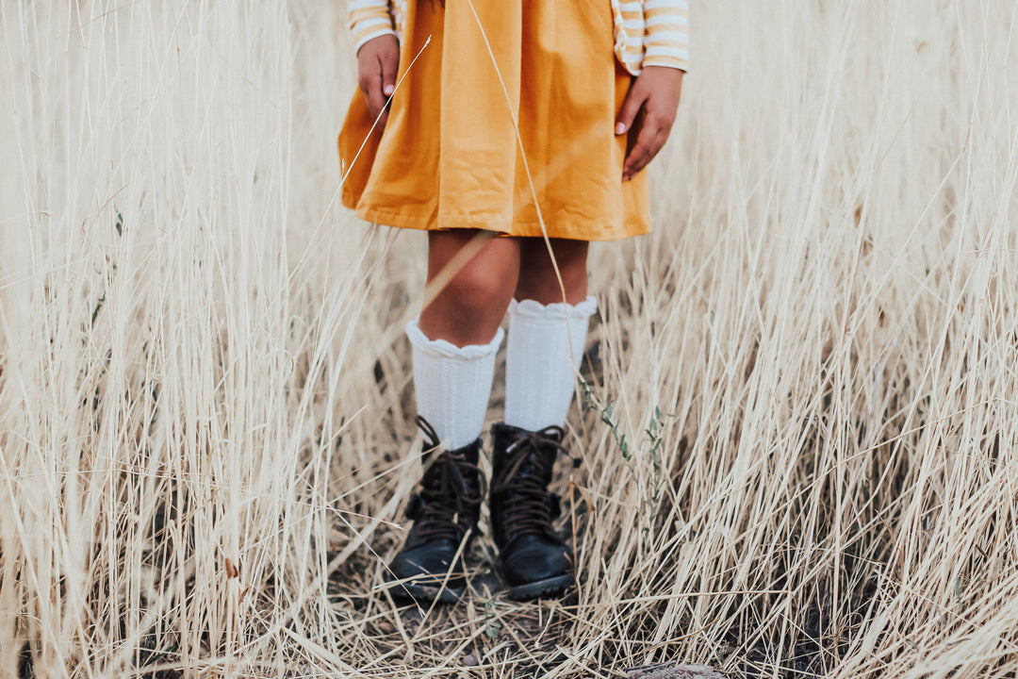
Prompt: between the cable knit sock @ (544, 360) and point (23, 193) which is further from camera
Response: the cable knit sock @ (544, 360)

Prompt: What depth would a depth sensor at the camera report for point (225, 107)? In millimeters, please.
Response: 827 millimeters

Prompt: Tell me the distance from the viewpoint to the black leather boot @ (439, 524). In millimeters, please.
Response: 1015 millimeters

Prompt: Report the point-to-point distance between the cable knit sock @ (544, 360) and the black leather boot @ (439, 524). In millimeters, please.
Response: 220 millimeters

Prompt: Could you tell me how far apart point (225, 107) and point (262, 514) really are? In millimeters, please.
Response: 393 millimeters

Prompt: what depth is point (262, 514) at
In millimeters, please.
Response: 889 millimeters

